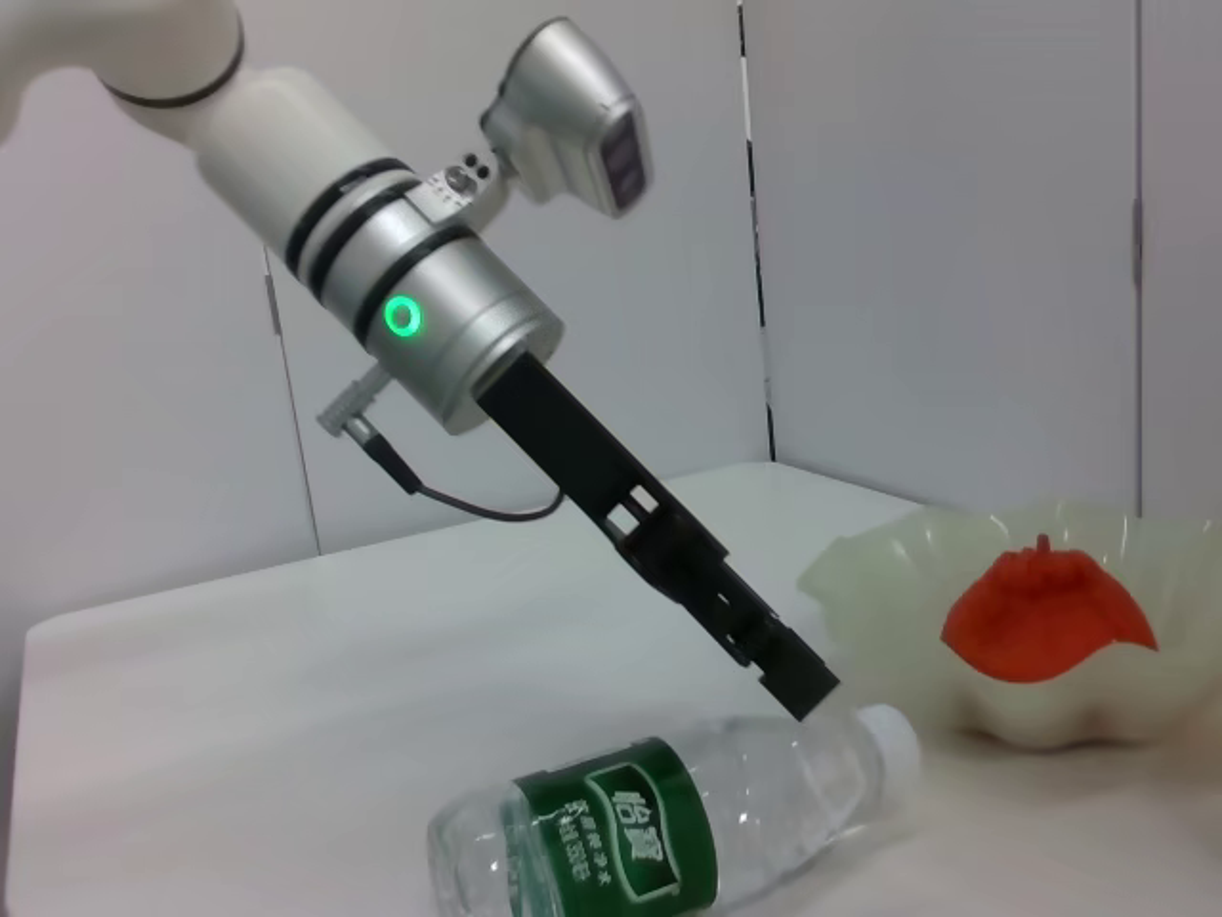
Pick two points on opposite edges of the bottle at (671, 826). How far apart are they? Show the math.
Actual size ≈ 18.0 cm
Endpoints: (434, 886), (920, 765)
Apparent size = √((920 - 434)² + (886 - 765)²) = 501 px
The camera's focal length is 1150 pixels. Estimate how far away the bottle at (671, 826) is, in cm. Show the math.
Depth = focal length · actual size / apparent size = 1150 · 18.0 / 501 = 41.3 cm
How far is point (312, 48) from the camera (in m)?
0.821
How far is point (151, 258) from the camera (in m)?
0.804
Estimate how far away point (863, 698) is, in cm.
55.3
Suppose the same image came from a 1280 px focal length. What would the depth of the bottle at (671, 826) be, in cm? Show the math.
Depth = focal length · actual size / apparent size = 1280 · 18.0 / 501 = 46.0 cm
